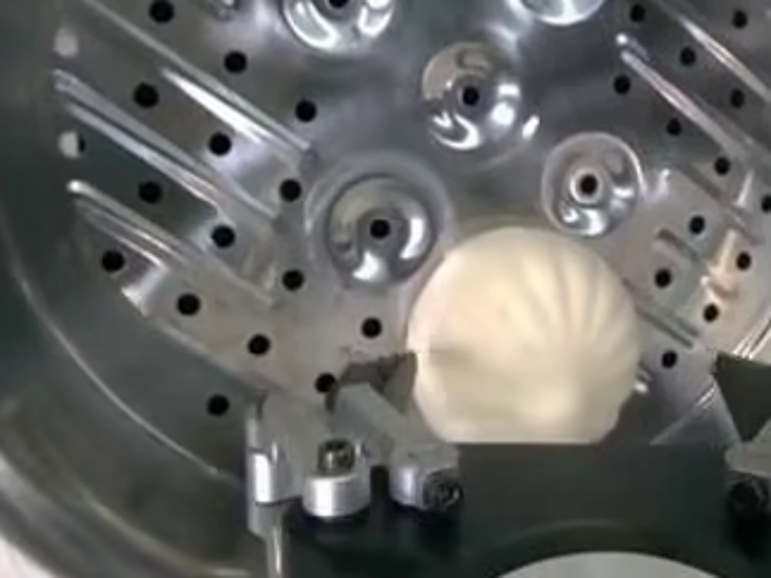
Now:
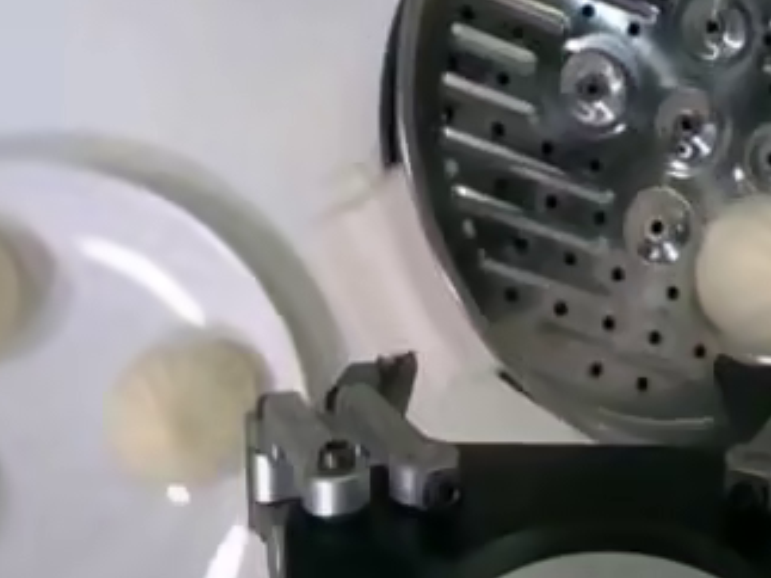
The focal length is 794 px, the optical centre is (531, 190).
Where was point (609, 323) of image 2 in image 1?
[260, 346]
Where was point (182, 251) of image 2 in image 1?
out of view
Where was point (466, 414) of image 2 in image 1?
hidden
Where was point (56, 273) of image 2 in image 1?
out of view
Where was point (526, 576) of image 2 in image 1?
on the gripper
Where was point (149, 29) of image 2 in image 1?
out of view
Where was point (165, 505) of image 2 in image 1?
out of view
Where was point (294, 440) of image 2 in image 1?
on the gripper
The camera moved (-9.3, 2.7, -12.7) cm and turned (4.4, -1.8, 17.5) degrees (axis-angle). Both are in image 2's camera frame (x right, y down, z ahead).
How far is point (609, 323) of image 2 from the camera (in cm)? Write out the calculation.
In image 1: (260, 346)
Lens distortion: small
Without the rotation = (260, 346) rotated by (-4.4, 1.8, -17.5) degrees = (351, 480)
Disparity in x = 351 - 609 = -258 px
Pixels from centre = 351 - 531 = -180 px
Depth = (focal length * move right - pixels from centre * move ahead) / disparity = (794 * (-9.3) - (-180) * (-12.7)) / (-258) = (-7384.2 - 2286) / (-258) = -9670.2 / (-258) = 37.5 cm
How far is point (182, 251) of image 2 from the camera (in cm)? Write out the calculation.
In image 1: out of view, so can't triangulate
Depth: about 43.6 cm
